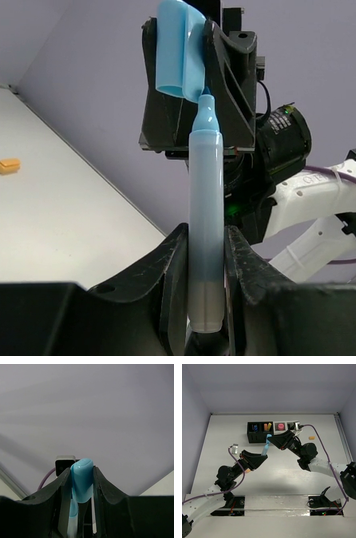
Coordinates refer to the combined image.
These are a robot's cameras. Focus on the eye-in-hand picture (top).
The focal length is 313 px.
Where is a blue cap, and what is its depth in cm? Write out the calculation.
Location: (178, 48)
Edge pixels: (157, 51), (202, 52)
Size in pixels = sqrt((202 - 157)^2 + (52 - 51)^2) = 45 px
Real size ≈ 2.0 cm
Distance from the camera = focal length * real size / size in pixels = 313 * 2.0 / 45 = 13.9 cm
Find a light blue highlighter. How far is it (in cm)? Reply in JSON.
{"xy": [204, 183], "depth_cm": 12.4}
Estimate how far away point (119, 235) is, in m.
0.646
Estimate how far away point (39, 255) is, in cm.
45.9
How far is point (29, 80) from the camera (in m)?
0.826
